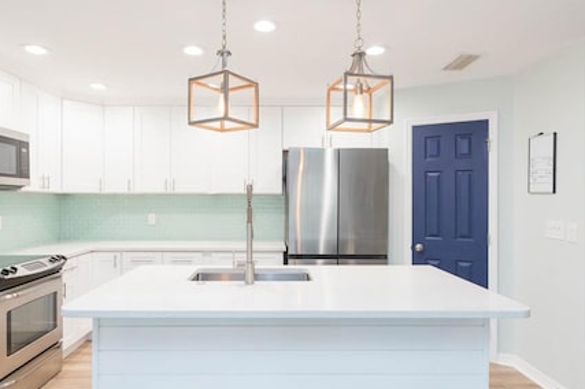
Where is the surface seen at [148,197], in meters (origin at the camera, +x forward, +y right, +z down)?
(4.64, -1.55, 0.04)

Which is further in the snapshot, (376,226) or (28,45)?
(376,226)

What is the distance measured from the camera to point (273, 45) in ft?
9.70

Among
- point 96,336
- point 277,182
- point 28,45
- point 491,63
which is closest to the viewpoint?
point 96,336

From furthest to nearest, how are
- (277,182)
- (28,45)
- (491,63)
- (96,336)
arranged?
(277,182)
(491,63)
(28,45)
(96,336)

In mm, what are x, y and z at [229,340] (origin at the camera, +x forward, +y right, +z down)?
(2055, -301, 693)

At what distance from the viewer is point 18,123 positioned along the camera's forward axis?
3.41 m

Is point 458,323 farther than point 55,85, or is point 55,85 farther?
point 55,85

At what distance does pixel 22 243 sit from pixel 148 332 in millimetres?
2572

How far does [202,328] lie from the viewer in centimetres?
204

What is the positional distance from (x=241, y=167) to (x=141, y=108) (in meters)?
1.18

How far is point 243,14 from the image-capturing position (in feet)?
8.07

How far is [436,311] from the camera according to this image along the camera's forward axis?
5.80 feet

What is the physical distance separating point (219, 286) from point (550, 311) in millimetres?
2506

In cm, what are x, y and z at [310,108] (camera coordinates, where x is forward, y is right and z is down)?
(438, 17, -85)

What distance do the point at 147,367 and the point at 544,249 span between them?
2.89 meters

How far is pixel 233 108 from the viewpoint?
4.27 m

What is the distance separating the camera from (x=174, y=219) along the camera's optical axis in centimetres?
466

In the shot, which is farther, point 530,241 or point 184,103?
point 184,103

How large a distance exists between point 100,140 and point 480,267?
376cm

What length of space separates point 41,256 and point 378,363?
2593 millimetres

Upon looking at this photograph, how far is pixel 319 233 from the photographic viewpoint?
12.8 feet

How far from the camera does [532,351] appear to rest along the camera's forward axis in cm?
345
